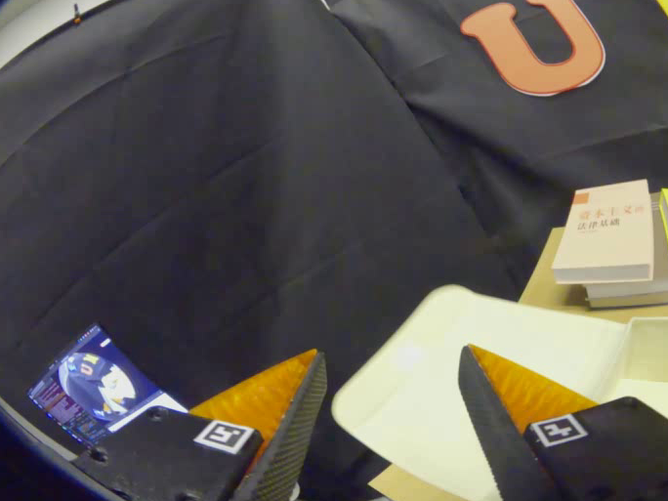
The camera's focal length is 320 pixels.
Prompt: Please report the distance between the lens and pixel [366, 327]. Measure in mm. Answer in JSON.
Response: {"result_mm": 867}

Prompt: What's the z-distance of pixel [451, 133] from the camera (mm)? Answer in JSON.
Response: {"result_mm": 807}

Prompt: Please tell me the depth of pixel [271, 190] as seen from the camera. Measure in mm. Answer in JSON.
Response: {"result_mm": 769}

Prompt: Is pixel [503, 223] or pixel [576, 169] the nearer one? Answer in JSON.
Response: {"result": "pixel [576, 169]"}

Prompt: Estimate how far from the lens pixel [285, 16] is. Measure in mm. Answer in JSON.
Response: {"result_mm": 687}

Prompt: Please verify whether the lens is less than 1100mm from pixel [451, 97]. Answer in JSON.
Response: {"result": true}

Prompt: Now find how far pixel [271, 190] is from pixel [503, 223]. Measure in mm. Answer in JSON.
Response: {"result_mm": 704}

